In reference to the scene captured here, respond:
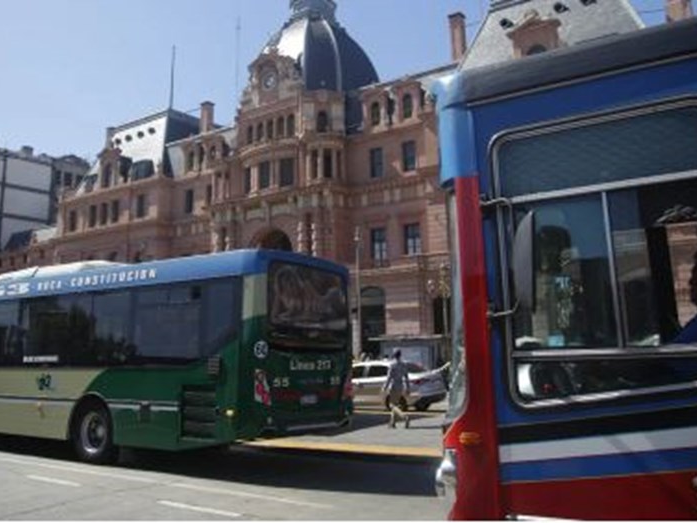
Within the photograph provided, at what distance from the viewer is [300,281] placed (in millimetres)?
11116

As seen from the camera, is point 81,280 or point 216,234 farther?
point 216,234

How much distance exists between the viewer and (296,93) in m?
45.0

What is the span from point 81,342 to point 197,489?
14.1ft

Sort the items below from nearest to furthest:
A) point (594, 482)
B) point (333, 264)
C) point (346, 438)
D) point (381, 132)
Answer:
point (594, 482), point (333, 264), point (346, 438), point (381, 132)

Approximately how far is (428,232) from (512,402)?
1439 inches

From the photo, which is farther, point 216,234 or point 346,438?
point 216,234

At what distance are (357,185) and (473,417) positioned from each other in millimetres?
40168

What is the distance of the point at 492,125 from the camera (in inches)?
158

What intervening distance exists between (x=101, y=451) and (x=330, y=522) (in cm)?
581

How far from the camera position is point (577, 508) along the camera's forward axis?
11.5ft

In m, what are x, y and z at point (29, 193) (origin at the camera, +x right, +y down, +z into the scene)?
(-34.59, -7.38, 75.64)

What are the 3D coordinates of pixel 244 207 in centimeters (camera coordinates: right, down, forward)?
(-695, -361, 4661)

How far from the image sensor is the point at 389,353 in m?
34.8

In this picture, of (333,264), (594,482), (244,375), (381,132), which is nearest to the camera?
(594,482)

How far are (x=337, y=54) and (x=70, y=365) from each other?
1553 inches

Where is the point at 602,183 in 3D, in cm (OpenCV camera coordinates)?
(134, -41, 367)

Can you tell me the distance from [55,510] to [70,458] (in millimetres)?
4868

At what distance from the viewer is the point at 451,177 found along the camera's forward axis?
4.04 metres

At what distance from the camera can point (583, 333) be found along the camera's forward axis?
359 cm

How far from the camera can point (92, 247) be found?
57.4 meters

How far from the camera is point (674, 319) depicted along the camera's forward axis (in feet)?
11.3

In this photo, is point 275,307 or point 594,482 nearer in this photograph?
point 594,482
